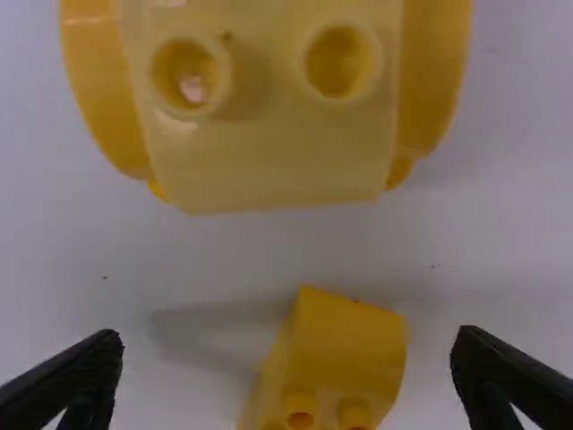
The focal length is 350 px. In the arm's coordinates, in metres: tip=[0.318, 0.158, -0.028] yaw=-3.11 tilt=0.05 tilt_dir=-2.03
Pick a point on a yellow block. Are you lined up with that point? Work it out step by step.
Yellow block: pixel (333, 371)
Going straight down, the gripper lands at: (290, 347)
Gap right in the image ≈ 0.010 m
Gap up in the image ≈ 0.001 m
Image right, in the arm's axes = (cos(yaw), sin(yaw)) = (cos(-3.11), sin(-3.11)) = (-1.000, -0.032)
Image up, in the arm's axes = (-sin(yaw), cos(yaw)) = (0.032, -1.000)
Move = gap right × image right + gap up × image up = 0.010 × (-1.000, -0.032) + 0.001 × (0.032, -1.000) = (-0.010, -0.001) m
Target = tip + move = (0.318, 0.158) + (-0.010, -0.001) = (0.308, 0.157) m
Length of the move = √((-0.010)² + (-0.001)²) = 0.010 m
Lined up (within 0.02 m)? 0.010 < 0.02, so yes
